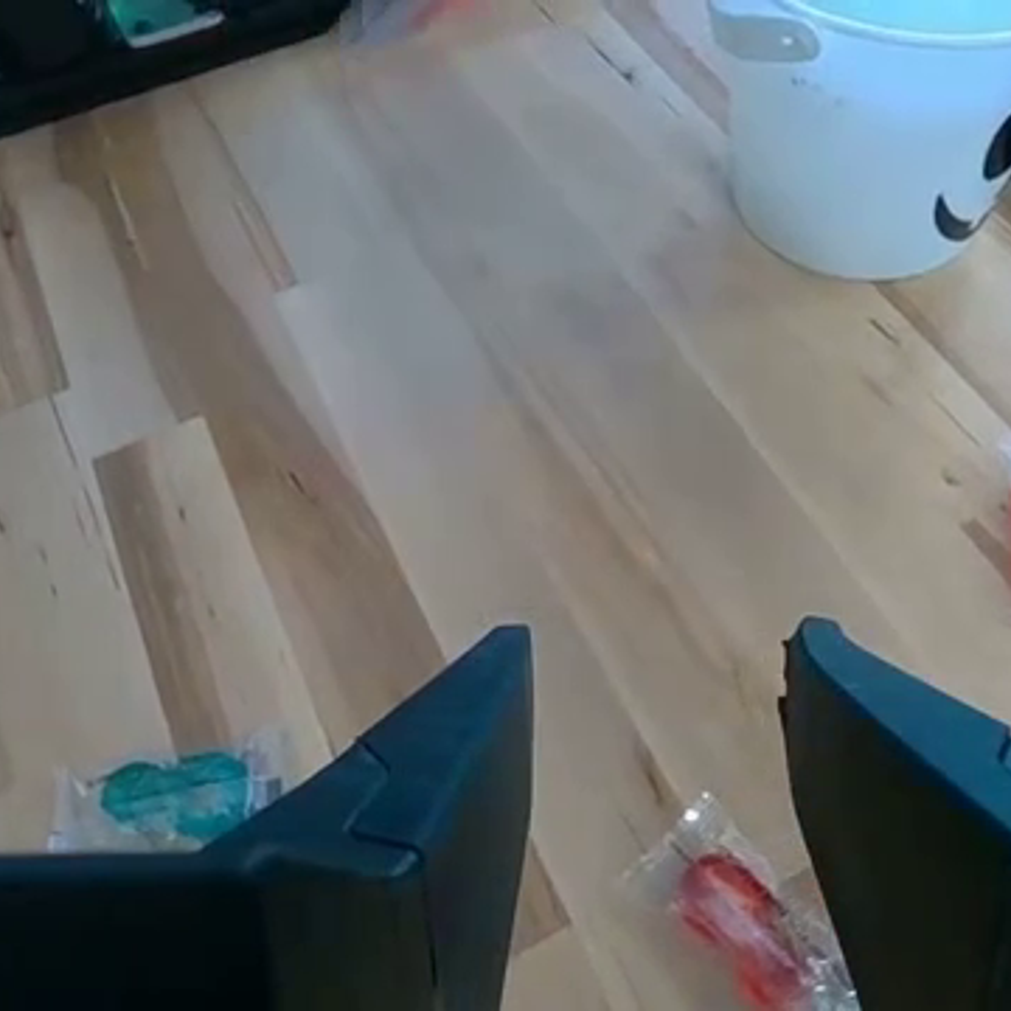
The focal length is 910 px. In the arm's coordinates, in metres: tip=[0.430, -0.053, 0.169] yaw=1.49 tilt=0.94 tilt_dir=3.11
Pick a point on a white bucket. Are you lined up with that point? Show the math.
White bucket: pixel (902, 116)
Where the gripper would land if lowered vertically: (654, 913)
Error right in the image ≈ 0.090 m
Error up in the image ≈ 0.230 m
Image right, in the arm's axes = (cos(yaw), sin(yaw)) = (cos(1.49), sin(1.49)) = (0.081, 0.997)
Image up, in the arm's axes = (-sin(yaw), cos(yaw)) = (-0.997, 0.081)
Move = error right * image right + error up * image up = 0.090 * (0.081, 0.997) + 0.230 * (-0.997, 0.081) = (-0.222, 0.108) m
New position = tip + move = (0.430, -0.053) + (-0.222, 0.108) = (0.208, 0.055) m
Distance to move = sqrt((-0.222)^2 + 0.108^2) = 0.247 m
Lined up (within 0.02 m)? 0.247 >= 0.02, so no
